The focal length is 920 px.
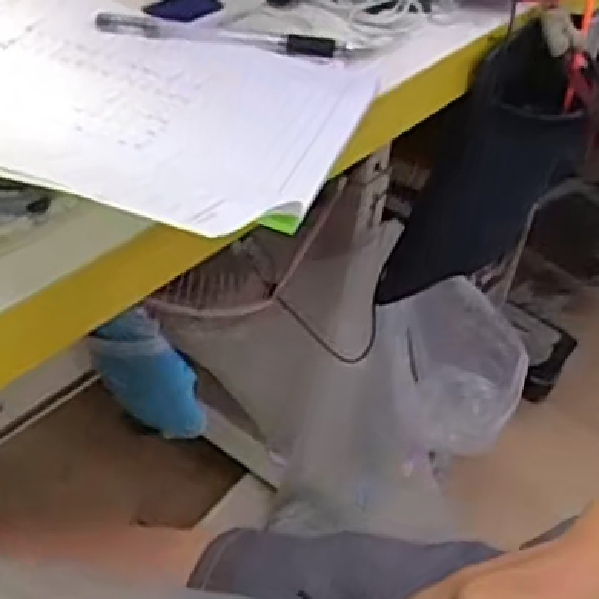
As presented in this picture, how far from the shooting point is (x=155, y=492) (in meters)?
1.10

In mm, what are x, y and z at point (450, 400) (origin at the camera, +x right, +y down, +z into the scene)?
(142, 95, 861)

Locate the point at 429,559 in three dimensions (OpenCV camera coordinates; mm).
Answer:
(66, 133, 467)

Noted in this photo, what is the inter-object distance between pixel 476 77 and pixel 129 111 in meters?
0.23

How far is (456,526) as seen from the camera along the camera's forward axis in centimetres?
116.9

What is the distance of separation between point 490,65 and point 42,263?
1.042 ft

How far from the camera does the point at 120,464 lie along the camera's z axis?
1.08 meters

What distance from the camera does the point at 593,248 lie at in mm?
1435

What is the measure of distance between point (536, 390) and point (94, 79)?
0.97 metres

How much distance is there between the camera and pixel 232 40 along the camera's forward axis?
1.727 feet

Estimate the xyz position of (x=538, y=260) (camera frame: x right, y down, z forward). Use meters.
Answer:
(0.366, -0.060, 1.403)

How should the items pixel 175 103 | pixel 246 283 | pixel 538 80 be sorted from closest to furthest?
pixel 175 103 < pixel 538 80 < pixel 246 283

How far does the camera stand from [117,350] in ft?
2.10

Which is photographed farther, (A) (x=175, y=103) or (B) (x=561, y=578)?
(A) (x=175, y=103)

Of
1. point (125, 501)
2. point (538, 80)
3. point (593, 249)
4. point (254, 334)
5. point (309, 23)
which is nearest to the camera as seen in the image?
point (309, 23)

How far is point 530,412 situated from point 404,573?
3.031ft

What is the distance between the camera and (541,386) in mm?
1280

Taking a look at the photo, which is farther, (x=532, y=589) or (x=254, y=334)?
(x=254, y=334)

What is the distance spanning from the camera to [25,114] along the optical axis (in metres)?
0.45

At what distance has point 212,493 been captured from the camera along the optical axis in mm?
1125

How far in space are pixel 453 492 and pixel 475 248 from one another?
1.871 feet

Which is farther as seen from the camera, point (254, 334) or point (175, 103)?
point (254, 334)

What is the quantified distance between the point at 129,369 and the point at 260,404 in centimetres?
35.3
